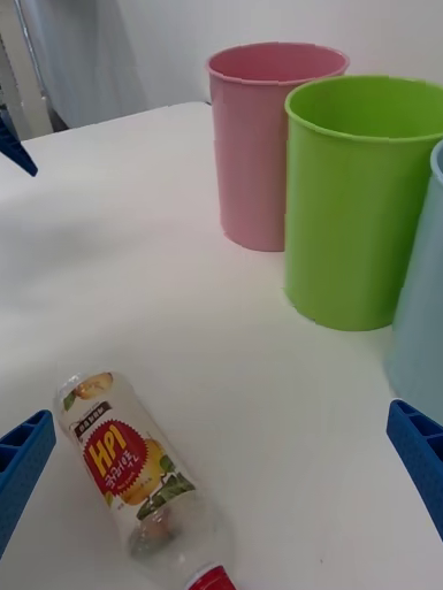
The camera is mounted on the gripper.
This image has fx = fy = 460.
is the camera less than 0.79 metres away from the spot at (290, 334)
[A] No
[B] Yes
[B] Yes
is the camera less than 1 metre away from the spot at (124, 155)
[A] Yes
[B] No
[A] Yes
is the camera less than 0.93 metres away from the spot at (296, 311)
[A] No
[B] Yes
[B] Yes
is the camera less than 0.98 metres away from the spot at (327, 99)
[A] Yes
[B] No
[A] Yes
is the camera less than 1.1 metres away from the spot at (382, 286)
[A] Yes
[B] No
[A] Yes
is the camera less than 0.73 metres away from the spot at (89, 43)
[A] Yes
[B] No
[B] No
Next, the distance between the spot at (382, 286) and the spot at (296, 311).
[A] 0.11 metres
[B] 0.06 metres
[A] 0.11 metres
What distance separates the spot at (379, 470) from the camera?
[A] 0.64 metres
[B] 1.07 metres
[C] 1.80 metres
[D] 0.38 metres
[D] 0.38 metres
